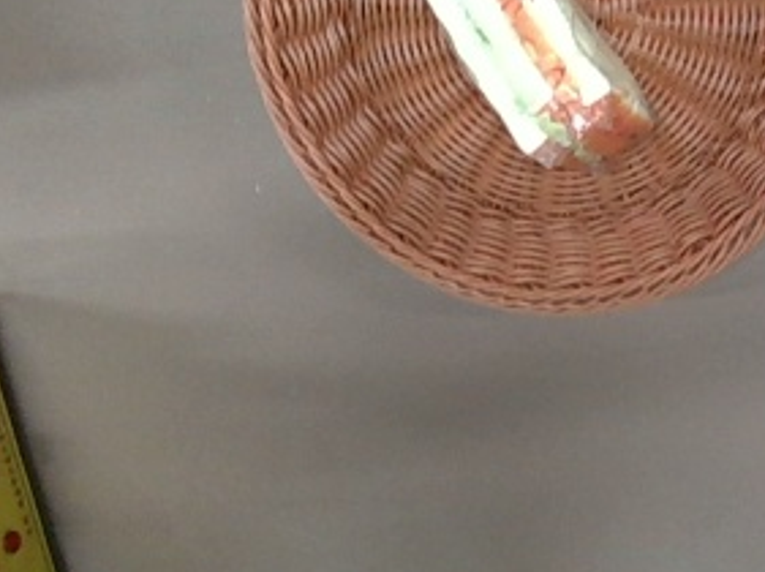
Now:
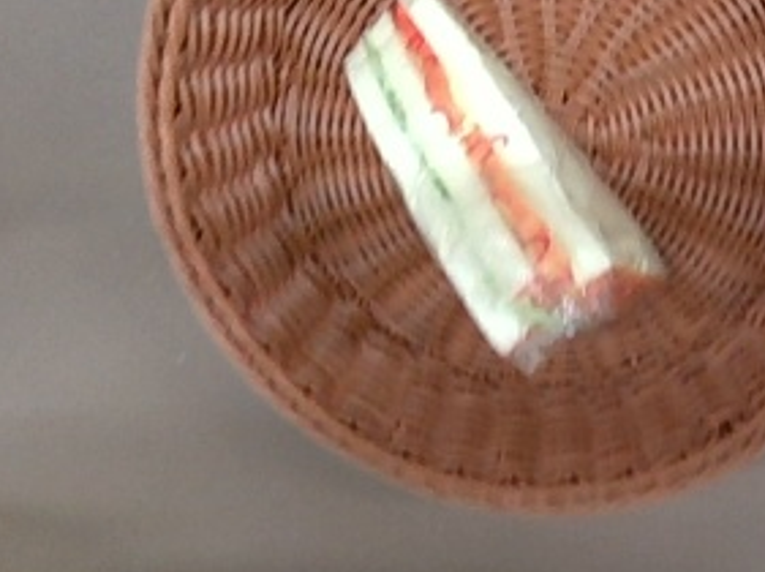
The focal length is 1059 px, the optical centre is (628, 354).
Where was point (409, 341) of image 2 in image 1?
[446, 176]
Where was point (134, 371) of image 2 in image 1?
[220, 198]
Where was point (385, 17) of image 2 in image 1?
out of view
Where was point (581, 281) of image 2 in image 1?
[588, 102]
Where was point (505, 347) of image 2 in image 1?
[528, 150]
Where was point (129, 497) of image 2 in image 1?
[211, 305]
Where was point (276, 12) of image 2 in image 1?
out of view
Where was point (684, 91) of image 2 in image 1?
out of view
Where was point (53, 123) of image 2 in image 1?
out of view
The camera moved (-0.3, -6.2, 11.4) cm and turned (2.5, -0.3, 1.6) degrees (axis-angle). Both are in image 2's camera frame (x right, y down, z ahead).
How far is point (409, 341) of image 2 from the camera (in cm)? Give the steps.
Match in image 1: (446, 176)
Lens distortion: small
Corrected for the turn = (446, 176) rotated by (-2.5, 0.3, -1.6) degrees = (449, 228)
Parallax in y = 228 − 341 = -113 px
Pixels from centre = 228 − 354 = -126 px
Depth = (focal length × move down − pixels from centre × move ahead) ÷ parallax = (1059 × (-6.2) − (-126) × 11.4) ÷ (-113) = (-6565.8 − (-1436.4)) ÷ (-113) = -5129.4 ÷ (-113) = 45.4 cm
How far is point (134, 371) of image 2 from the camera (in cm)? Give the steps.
Match in image 1: (220, 198)
Lens distortion: small
Corrected for the turn = (220, 198) rotated by (-2.5, 0.3, -1.6) degrees = (225, 256)
Parallax in y = 256 − 371 = -115 px
Pixels from centre = 256 − 354 = -98 px
Depth = (focal length × move down − pixels from centre × move ahead) ÷ parallax = (1059 × (-6.2) − (-98) × 11.4) ÷ (-115) = (-6565.8 − (-1117.2)) ÷ (-115) = -5448.6 ÷ (-115) = 47.4 cm
